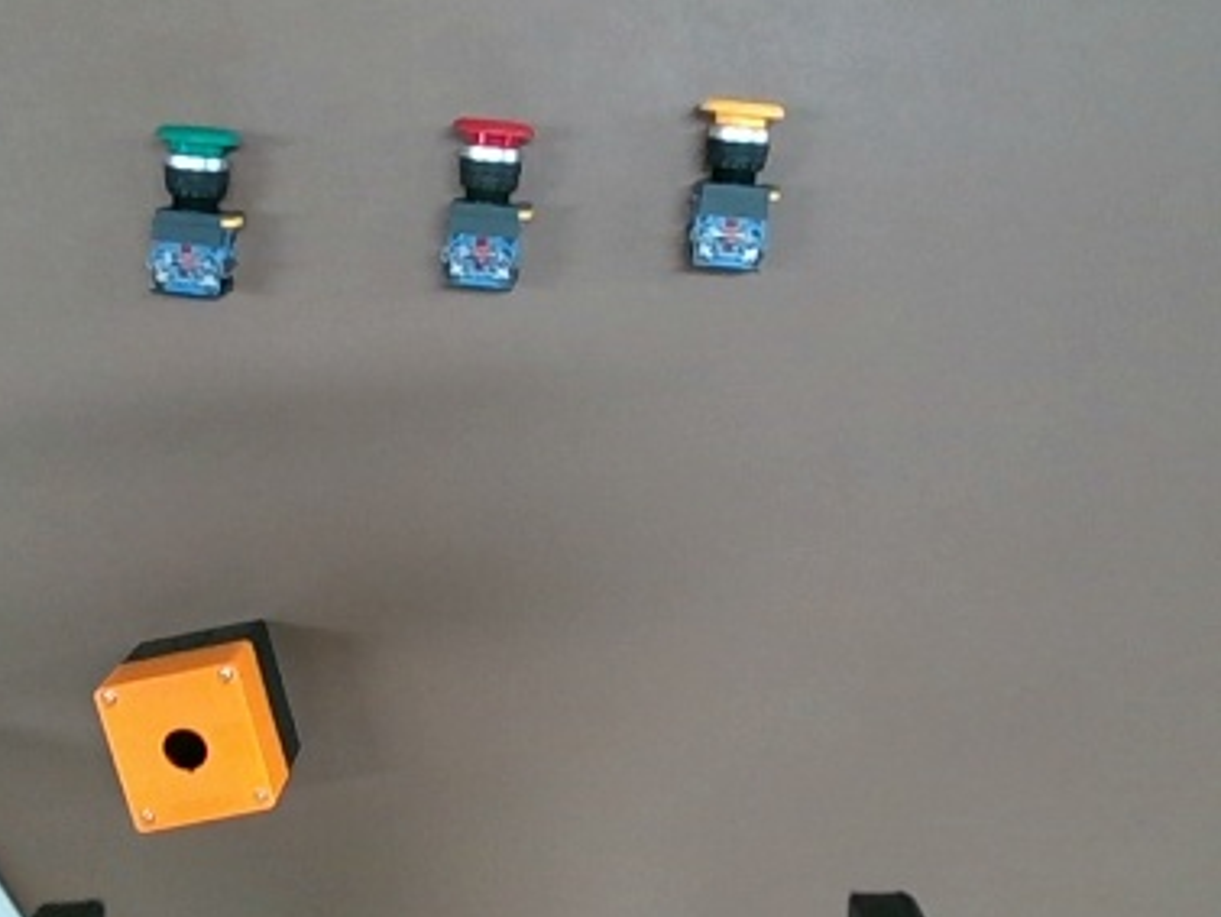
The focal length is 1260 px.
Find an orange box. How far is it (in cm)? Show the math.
Location: (199, 724)
Edge pixels: (112, 752), (287, 704)
Size in pixels = sqrt((287 - 112)^2 + (752 - 704)^2) = 181 px
Actual size: about 8.6 cm
Distance = focal length * actual size / size in pixels = 1260 * 8.6 / 181 = 59.9 cm
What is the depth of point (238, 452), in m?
0.637
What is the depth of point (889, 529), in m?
0.644
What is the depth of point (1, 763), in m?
0.674
